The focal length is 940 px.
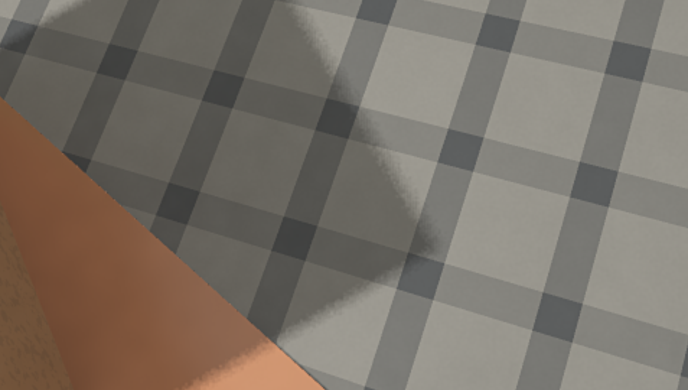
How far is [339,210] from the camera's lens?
0.177m

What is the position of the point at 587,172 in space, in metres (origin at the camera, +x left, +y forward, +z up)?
(-0.044, 0.170, 0.004)

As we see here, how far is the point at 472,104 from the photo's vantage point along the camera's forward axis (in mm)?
178

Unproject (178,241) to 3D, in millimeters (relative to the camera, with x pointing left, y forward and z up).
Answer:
(32, 181, -9)

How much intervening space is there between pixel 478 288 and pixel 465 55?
0.149 ft

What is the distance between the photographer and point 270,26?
0.191 m

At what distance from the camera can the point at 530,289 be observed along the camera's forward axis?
0.544 feet

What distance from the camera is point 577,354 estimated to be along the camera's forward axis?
0.529ft

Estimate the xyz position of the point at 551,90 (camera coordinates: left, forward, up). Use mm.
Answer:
(-39, 176, 20)

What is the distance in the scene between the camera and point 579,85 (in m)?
0.175

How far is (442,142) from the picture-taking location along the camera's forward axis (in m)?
0.177

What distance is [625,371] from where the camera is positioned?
159mm

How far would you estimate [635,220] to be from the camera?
166 mm
